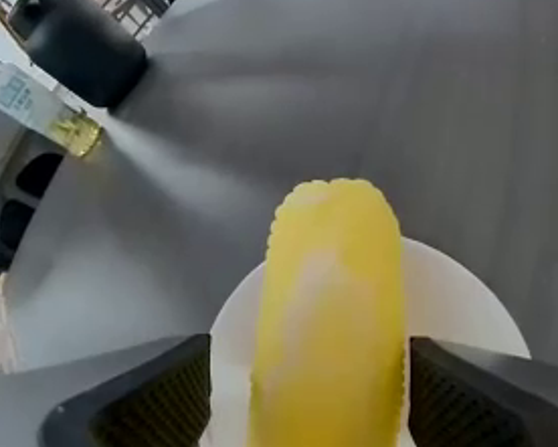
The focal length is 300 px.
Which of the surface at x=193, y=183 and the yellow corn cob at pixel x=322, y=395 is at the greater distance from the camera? Between the yellow corn cob at pixel x=322, y=395 and the surface at x=193, y=183, the one that lies farther from the camera is the surface at x=193, y=183.
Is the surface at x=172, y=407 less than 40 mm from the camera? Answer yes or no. No.
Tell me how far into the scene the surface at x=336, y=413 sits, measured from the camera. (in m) The surface at x=336, y=413 sits 0.072 m from the camera.
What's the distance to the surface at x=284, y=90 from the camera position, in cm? The estimated depth of the surface at x=284, y=90 from the camera is 21.3 cm.
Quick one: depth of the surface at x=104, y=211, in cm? From the lens, the surface at x=104, y=211 is about 28.7 cm away.
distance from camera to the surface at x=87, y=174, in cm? In this image, the depth of the surface at x=87, y=174 is roughly 34.5 cm.
